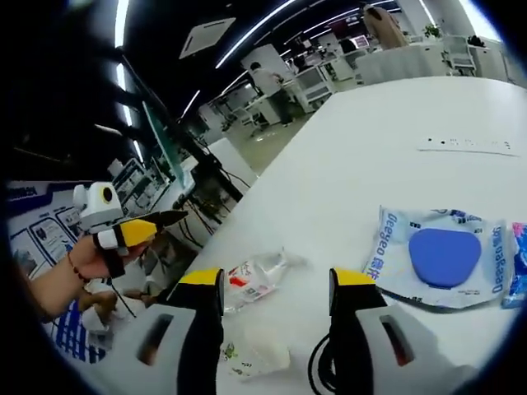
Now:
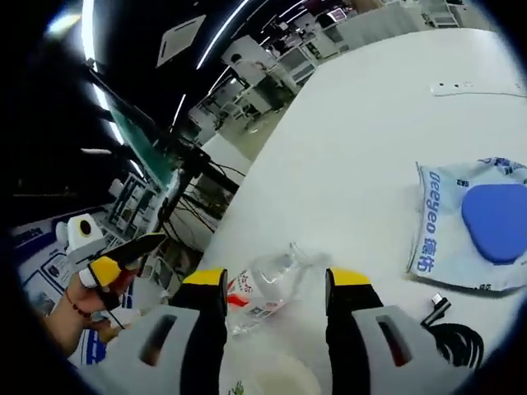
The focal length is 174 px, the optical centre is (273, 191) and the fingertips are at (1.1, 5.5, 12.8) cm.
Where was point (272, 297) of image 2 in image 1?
[265, 282]
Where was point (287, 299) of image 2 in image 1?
[274, 287]
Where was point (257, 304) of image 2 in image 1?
[252, 285]
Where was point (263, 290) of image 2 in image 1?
[260, 277]
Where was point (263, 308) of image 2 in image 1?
[256, 289]
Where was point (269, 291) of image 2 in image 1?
[265, 278]
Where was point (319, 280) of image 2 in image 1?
[299, 276]
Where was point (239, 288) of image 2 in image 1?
[240, 273]
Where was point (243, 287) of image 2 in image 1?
[244, 272]
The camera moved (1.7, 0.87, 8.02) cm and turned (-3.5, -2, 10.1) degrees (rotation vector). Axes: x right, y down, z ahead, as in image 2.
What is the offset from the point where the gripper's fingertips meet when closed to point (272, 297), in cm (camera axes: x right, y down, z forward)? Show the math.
In image 1: (265, 282)
Lens distortion: too large to triangulate
Depth ≈ 14.8 cm
Right of the camera ≈ 0.0 cm
Down from the camera ≈ 10.4 cm
Offset = (right, down, depth) − fingertips = (0.0, 10.4, 14.8) − (1.1, 5.5, 12.8) = (-1.1, 4.9, 2.0) cm
Between the fingers? no
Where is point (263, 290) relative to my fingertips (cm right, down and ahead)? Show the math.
In image 1: (260, 277)
Lens distortion: too large to triangulate
Depth ≈ 14.5 cm
Right of the camera ≈ -1.0 cm
Down from the camera ≈ 9.4 cm
Offset = (right, down, depth) − fingertips = (-1.0, 9.4, 14.5) − (1.1, 5.5, 12.8) = (-2.1, 3.9, 1.7) cm
Between the fingers? no
